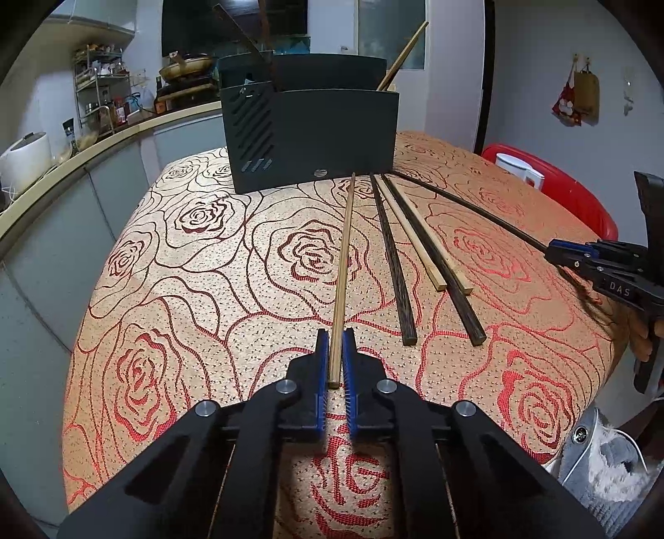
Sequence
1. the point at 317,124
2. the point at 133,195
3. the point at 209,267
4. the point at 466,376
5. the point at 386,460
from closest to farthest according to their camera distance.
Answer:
the point at 386,460 < the point at 466,376 < the point at 209,267 < the point at 317,124 < the point at 133,195

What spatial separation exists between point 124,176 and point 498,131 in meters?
2.673

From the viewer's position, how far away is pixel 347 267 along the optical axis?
0.178m

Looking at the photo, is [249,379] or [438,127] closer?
[249,379]

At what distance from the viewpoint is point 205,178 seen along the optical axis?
330 millimetres

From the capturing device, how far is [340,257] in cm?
18.6

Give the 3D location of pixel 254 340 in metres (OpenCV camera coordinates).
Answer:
(-0.042, 0.036, 0.133)

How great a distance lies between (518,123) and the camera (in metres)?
1.436

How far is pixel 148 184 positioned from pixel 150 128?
275 millimetres

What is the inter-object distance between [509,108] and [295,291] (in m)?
2.489

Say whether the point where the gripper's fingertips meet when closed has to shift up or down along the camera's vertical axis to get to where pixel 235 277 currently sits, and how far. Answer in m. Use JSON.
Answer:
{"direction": "up", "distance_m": 0.033}

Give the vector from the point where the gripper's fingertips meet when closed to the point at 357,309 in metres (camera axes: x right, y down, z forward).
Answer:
(0.016, -0.015, 0.019)

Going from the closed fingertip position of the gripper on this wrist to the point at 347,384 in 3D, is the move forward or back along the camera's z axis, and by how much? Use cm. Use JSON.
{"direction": "back", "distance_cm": 4.8}

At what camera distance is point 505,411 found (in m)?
0.095

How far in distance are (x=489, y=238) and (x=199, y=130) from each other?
1.135 m

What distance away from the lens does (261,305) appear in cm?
15.2

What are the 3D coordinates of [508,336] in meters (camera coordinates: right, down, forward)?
(0.111, 0.039, 0.130)

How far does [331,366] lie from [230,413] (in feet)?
0.196

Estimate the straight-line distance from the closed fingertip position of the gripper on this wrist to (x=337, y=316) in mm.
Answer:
19

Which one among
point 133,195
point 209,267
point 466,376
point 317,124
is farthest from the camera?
point 133,195

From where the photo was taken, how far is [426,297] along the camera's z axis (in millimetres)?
156

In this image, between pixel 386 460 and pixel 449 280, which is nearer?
pixel 386 460

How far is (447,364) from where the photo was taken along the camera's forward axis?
12.0 cm

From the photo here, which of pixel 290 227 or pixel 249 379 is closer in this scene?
pixel 249 379

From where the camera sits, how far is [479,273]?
174mm

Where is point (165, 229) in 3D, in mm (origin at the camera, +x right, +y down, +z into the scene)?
(-174, -48, 224)

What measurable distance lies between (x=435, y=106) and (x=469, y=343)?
3.456 ft
